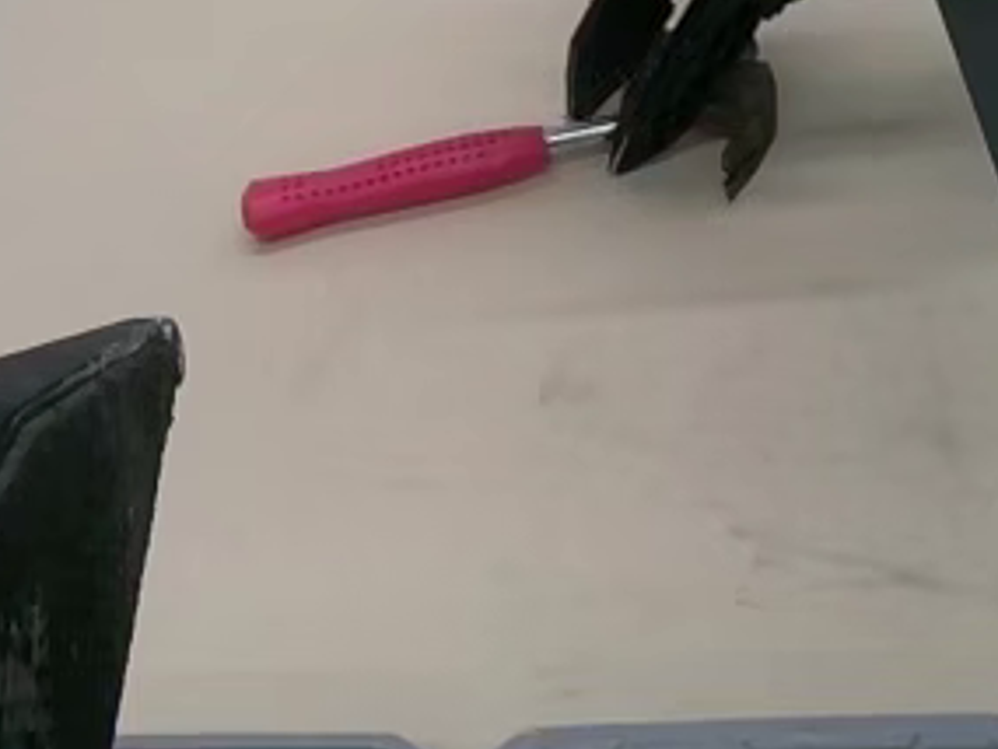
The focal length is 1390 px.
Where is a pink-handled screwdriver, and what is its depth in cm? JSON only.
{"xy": [460, 166], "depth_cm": 44.6}
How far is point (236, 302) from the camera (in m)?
0.440
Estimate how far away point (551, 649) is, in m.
0.330
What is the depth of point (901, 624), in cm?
32.0
